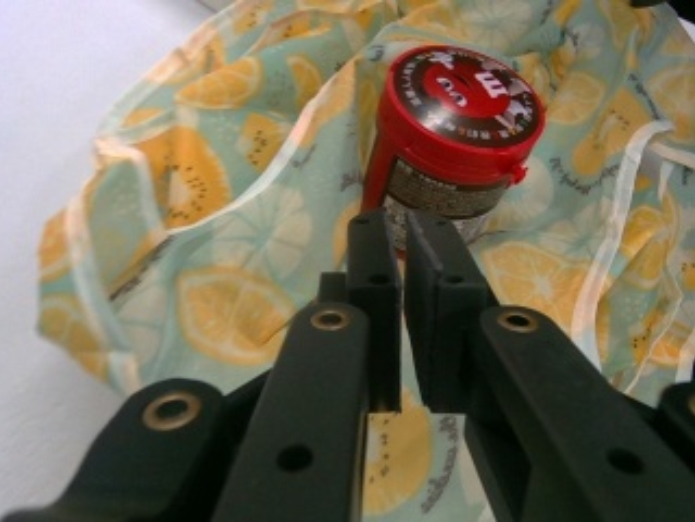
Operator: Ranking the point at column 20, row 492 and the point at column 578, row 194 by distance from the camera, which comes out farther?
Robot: The point at column 578, row 194 is the farther one.
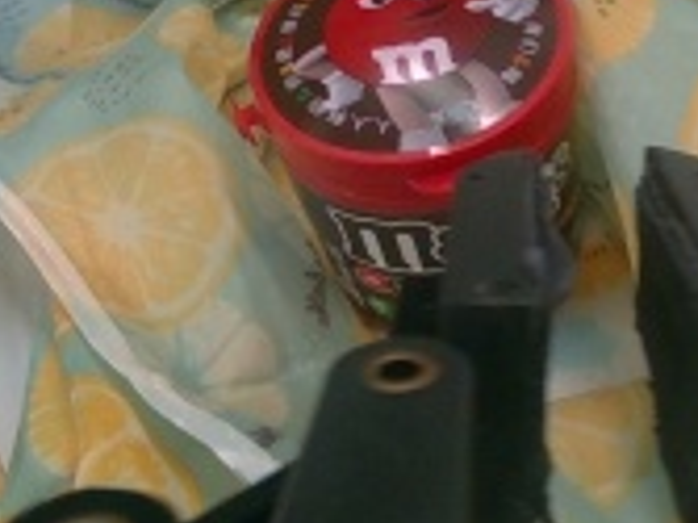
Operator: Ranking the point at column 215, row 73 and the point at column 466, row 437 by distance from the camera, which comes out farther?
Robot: The point at column 215, row 73 is the farther one.
